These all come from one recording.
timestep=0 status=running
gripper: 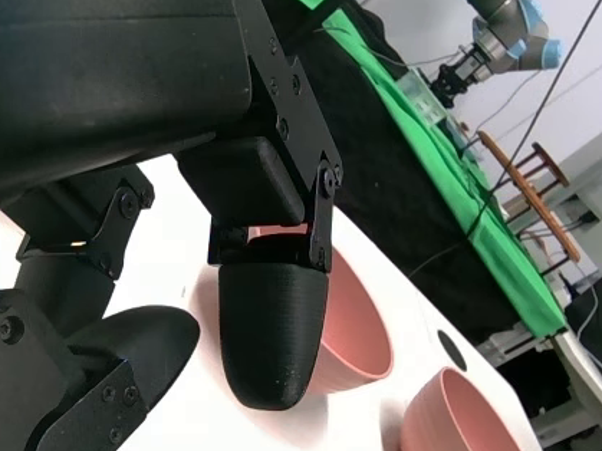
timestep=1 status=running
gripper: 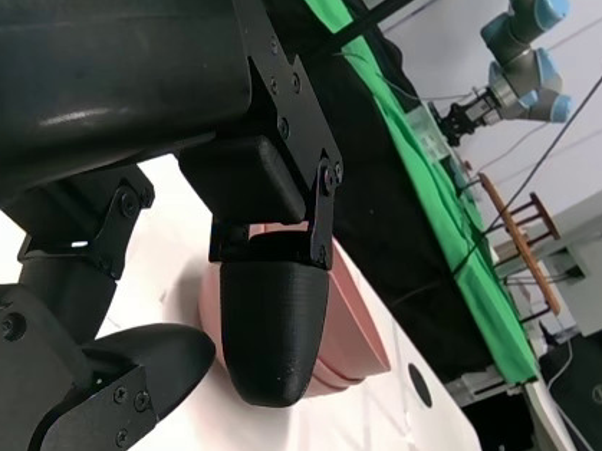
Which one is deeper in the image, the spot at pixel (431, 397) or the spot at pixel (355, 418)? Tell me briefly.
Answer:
The spot at pixel (431, 397) is farther.
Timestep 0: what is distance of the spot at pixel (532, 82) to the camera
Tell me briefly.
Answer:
It's roughly 226.3 centimetres from the lens.
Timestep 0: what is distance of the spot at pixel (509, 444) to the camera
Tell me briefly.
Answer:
It's roughly 43.9 centimetres from the lens.
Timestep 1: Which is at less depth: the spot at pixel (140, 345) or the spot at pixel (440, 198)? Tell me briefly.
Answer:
The closer one is the spot at pixel (140, 345).
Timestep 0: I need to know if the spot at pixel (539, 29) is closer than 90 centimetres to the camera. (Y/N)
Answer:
N.
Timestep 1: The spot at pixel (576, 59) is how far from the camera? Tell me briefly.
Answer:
The spot at pixel (576, 59) sits about 224.2 centimetres away.
